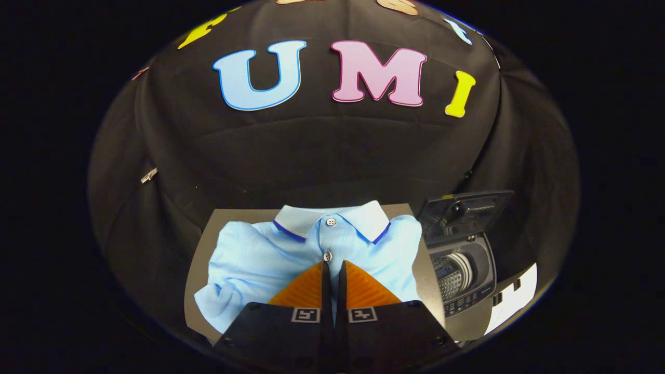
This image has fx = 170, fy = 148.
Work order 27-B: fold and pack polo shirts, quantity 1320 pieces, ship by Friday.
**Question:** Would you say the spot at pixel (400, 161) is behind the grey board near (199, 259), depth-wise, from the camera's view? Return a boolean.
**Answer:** true

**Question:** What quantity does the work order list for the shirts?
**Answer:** 1320 pieces

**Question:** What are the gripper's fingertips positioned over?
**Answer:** The fingertips are over the front of a collared shirt, just below its buttons.

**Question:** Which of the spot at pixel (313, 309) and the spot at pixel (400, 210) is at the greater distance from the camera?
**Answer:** the spot at pixel (400, 210)

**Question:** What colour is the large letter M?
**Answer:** The letter M is pink.

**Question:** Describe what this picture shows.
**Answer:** A gripper with two orange fingers reaches over a light blue polo shirt on a grey board, with a black cloth and colourful letters including U, M and I behind it.

